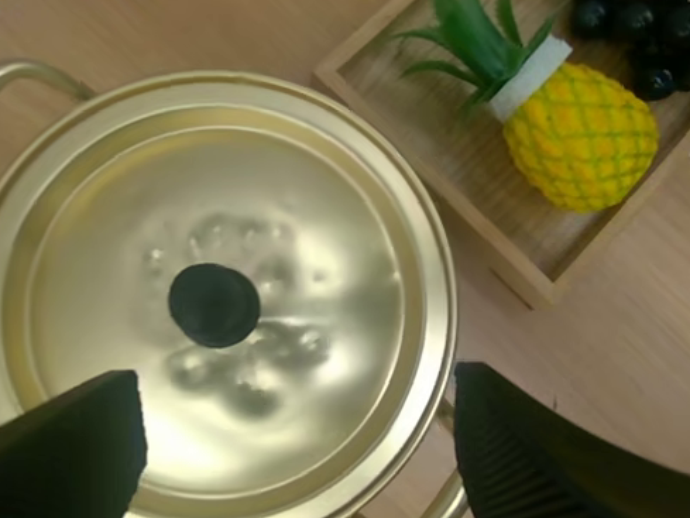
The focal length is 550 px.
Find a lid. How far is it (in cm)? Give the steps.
Position in the image: (325, 256)
Edge pixels: (25, 150), (397, 471)
Size in the image = √((397 - 25)² + (471 - 150)²) = 491 px
True size ≈ 17.0 cm
Depth = focal length × true size / size in the image = 550 × 17.0 / 491 = 19.0 cm
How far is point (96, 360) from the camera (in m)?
0.187
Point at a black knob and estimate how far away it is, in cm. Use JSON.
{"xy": [213, 304], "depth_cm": 16.6}
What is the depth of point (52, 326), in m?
0.189
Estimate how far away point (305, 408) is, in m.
0.193
